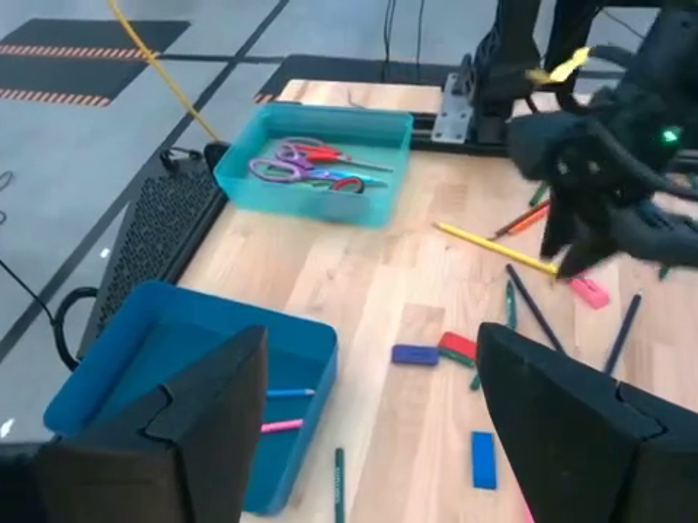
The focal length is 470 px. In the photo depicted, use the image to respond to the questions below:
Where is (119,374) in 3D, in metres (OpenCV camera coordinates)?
(-0.265, 0.130, 0.530)

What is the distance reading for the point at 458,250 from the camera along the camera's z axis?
0.614 metres

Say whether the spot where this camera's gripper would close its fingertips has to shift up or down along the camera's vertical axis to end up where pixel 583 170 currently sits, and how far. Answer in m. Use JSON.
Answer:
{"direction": "up", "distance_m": 0.083}

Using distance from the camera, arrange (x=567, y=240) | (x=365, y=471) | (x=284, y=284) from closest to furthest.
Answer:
(x=567, y=240), (x=365, y=471), (x=284, y=284)

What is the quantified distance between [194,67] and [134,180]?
43.21 inches

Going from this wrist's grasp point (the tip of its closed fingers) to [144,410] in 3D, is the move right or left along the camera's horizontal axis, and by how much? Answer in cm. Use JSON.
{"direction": "left", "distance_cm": 3.5}

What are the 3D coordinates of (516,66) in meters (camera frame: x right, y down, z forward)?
(0.214, -0.250, 0.609)

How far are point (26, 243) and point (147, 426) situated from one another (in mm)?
2417

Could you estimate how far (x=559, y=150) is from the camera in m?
0.320

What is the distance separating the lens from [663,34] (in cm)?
28.8

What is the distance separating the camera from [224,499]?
0.075m

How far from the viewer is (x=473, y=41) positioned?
2.754 meters

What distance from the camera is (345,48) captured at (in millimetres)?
2855

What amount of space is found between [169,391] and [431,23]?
3.291 meters

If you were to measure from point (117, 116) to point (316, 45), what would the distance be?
1.265 meters

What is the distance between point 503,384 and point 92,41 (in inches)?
159.17

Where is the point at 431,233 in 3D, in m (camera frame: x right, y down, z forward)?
(0.109, -0.038, 0.638)

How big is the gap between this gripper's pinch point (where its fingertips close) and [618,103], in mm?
295

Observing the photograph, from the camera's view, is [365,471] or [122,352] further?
[122,352]

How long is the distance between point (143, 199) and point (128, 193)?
1.112 meters

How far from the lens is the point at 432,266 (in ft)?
1.971

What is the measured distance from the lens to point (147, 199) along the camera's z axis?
118.8 centimetres

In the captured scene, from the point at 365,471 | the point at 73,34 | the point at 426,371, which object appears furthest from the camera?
the point at 73,34

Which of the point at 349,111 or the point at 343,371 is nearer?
the point at 343,371

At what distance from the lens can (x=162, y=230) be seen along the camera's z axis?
1.107 metres

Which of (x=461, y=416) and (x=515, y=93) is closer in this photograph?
(x=461, y=416)

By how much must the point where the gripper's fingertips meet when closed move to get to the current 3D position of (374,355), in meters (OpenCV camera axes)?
(0.022, 0.085, 0.420)
